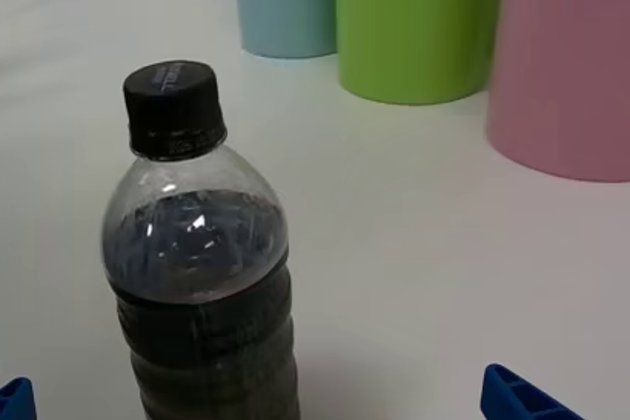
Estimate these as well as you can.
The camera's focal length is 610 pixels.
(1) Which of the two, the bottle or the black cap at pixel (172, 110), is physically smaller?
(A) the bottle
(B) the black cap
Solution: (B) the black cap
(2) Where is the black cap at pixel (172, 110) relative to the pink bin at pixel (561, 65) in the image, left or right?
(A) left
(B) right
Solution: (A) left
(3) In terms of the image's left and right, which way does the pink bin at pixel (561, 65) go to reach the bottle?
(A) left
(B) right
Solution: (A) left
